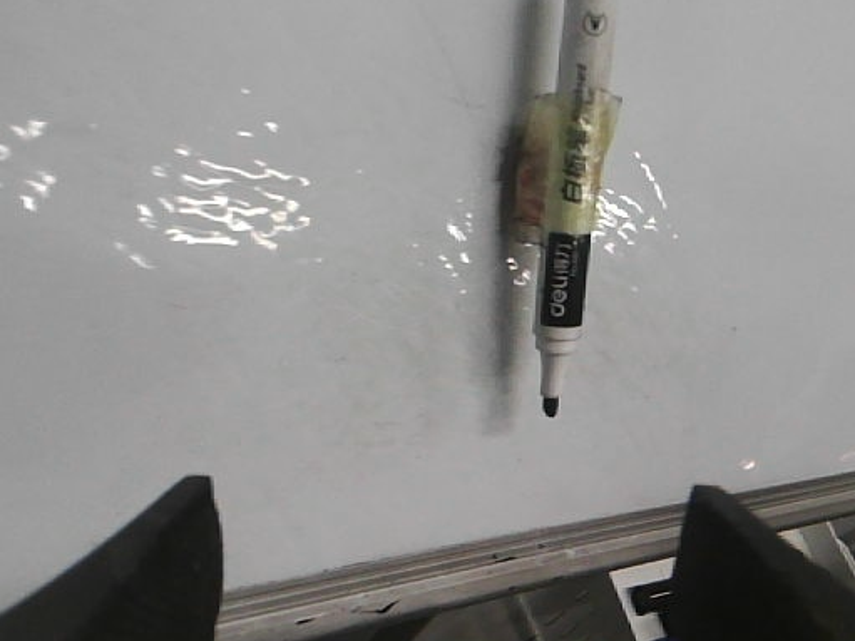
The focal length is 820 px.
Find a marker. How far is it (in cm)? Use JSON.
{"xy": [586, 107], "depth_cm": 22.7}
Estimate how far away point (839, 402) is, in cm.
34.7
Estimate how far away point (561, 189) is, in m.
0.233
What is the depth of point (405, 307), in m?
0.243
